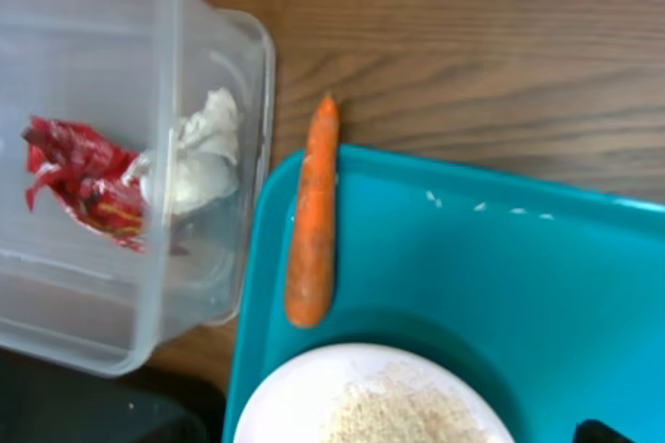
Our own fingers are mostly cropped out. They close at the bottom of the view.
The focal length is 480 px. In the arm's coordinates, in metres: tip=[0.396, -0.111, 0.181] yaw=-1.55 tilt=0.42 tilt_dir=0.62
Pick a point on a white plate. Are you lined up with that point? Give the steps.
White plate: pixel (291, 403)
Going straight down, the gripper lands at: (467, 293)
Offset right in the picture ≈ -0.108 m
Offset up in the picture ≈ -0.076 m
Picture right, in the arm's axes = (cos(yaw), sin(yaw)) = (cos(-1.55), sin(-1.55)) = (0.021, -1.000)
Picture up, in the arm's axes = (-sin(yaw), cos(yaw)) = (1.000, 0.021)
Move = offset right · picture right + offset up · picture up = -0.108 · (0.021, -1.000) + (-0.076) · (1.000, 0.021) = (-0.078, 0.106) m
New position = tip + move = (0.396, -0.111) + (-0.078, 0.106) = (0.318, -0.005) m
Distance to move = √((-0.078)² + 0.106²) = 0.132 m
Lined up (within 0.02 m)? 0.132 ≥ 0.02, so no
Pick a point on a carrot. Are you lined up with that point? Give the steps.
Carrot: pixel (308, 295)
Going straight down, the gripper lands at: (467, 293)
Offset right in the picture ≈ -0.086 m
Offset up in the picture ≈ -0.001 m
Picture right, in the arm's axes = (cos(yaw), sin(yaw)) = (cos(-1.55), sin(-1.55)) = (0.021, -1.000)
Picture up, in the arm's axes = (-sin(yaw), cos(yaw)) = (1.000, 0.021)
Move = offset right · picture right + offset up · picture up = -0.086 · (0.021, -1.000) + (-0.001) · (1.000, 0.021) = (-0.003, 0.086) m
New position = tip + move = (0.396, -0.111) + (-0.003, 0.086) = (0.393, -0.025) m
Distance to move = √((-0.003)² + 0.086²) = 0.086 m
Lined up (within 0.02 m)? 0.086 ≥ 0.02, so no
